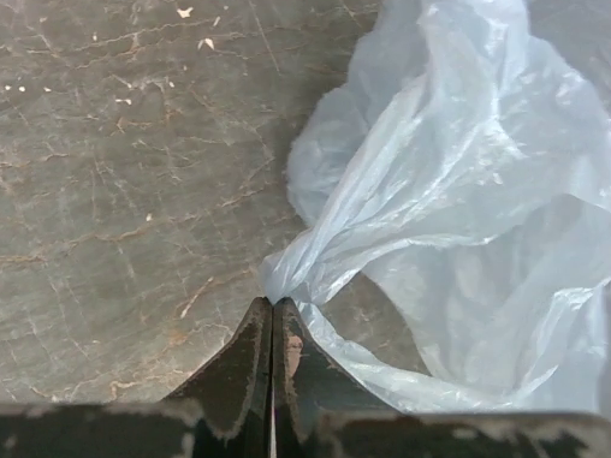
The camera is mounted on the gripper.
Question: Estimate how far from the lens the spot at pixel (x=212, y=21) is. No need to be exact.
Answer: ~36cm

Question: For this image, determine the depth of the spot at pixel (x=59, y=394). No need to be exact.
Answer: ~29cm

Question: Need depth of the spot at pixel (x=160, y=101) from the camera. No need to be exact.
Answer: ~33cm

Question: I'm wondering how far the spot at pixel (x=260, y=147) is from the spot at pixel (x=77, y=140). No need to be exact.
Answer: ~12cm

Question: Given the spot at pixel (x=77, y=140) and the spot at pixel (x=260, y=147), return the one farther from the camera.
Answer: the spot at pixel (x=260, y=147)

Question: camera to the spot at pixel (x=53, y=271) distance pls
No need to be exact.
Answer: ~29cm

